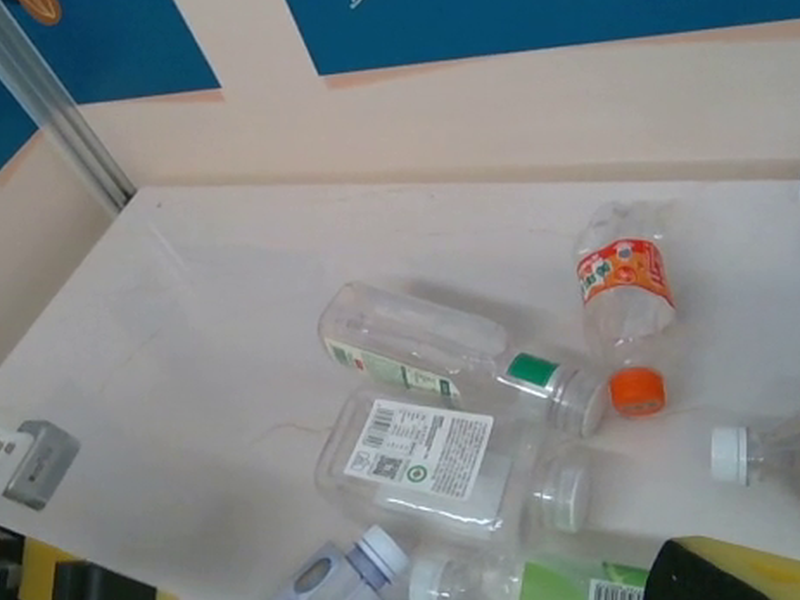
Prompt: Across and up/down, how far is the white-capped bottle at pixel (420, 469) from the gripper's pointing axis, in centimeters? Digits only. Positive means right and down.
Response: [+6.8, +19.8]

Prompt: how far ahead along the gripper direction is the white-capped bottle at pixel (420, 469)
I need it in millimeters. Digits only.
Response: 267

